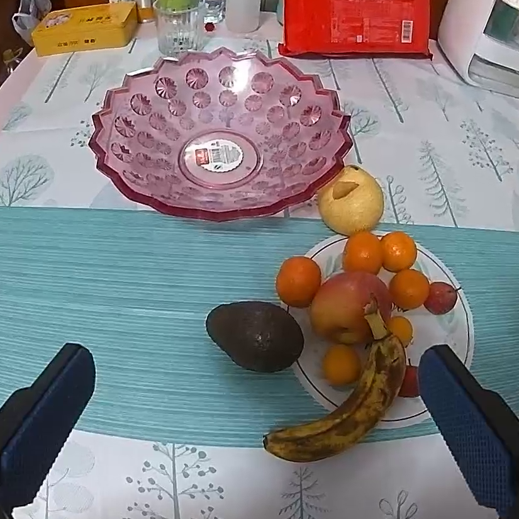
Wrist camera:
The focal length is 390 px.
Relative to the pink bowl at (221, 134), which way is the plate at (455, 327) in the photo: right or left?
right
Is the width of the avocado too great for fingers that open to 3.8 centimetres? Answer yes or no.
yes
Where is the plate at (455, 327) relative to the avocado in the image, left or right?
right
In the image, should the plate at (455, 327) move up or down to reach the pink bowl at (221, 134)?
up
